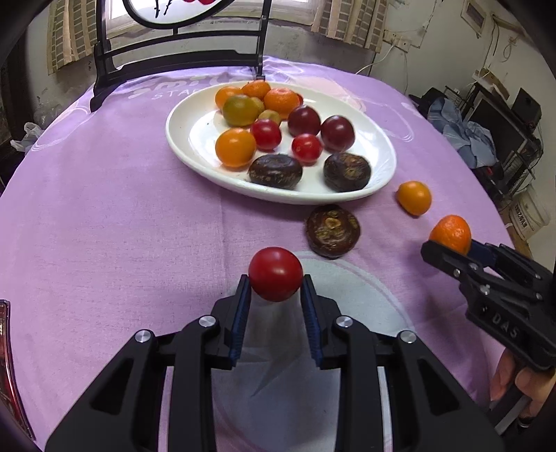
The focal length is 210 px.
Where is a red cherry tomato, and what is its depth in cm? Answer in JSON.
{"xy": [275, 274], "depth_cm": 10.7}
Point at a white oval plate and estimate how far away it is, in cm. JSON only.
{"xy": [195, 132], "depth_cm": 21.1}
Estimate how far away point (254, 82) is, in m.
0.241
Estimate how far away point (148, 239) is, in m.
0.143
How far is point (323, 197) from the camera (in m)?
0.141
